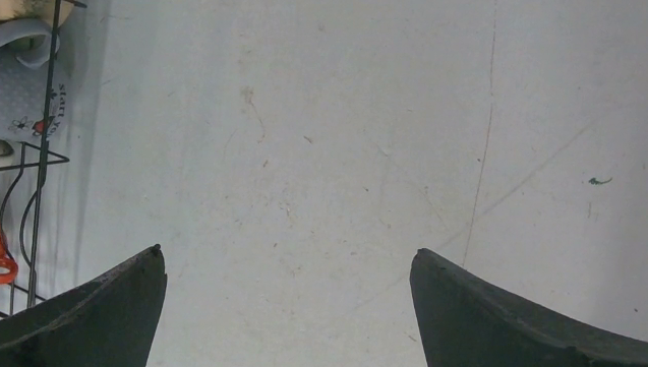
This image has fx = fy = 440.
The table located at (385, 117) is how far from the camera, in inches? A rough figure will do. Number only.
12
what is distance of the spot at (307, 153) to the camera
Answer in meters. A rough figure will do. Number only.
0.32
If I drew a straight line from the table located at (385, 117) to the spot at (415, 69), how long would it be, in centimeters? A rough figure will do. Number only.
4
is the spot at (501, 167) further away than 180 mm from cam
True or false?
True
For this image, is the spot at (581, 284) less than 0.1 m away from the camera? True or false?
False
